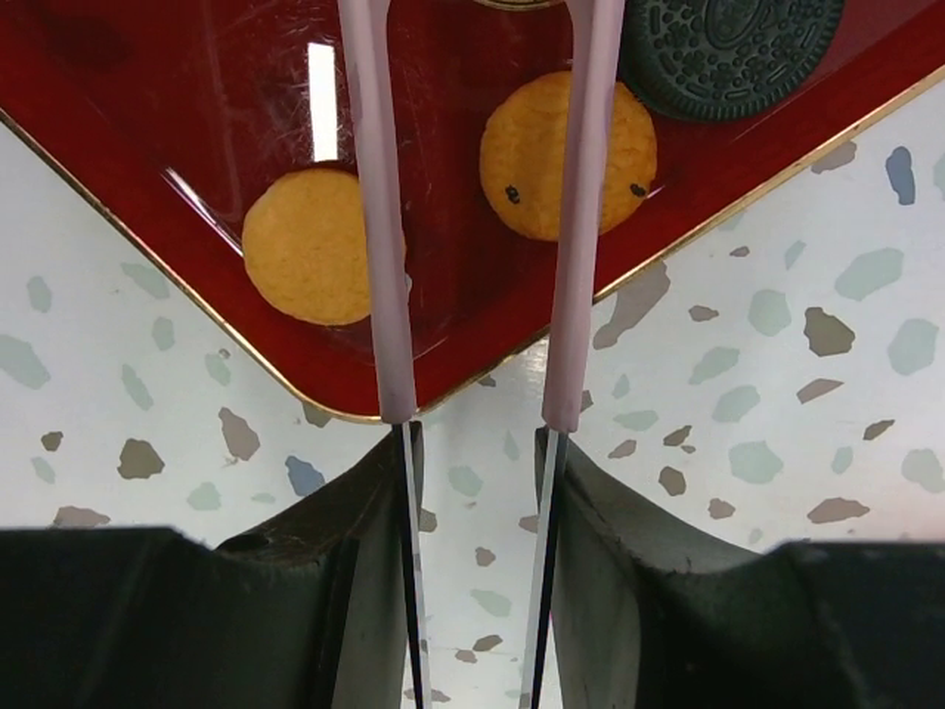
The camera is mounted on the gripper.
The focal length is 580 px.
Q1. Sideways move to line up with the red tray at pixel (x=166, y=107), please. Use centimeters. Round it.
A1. 8 cm to the left.

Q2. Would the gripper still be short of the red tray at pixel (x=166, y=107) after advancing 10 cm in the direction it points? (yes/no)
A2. No.

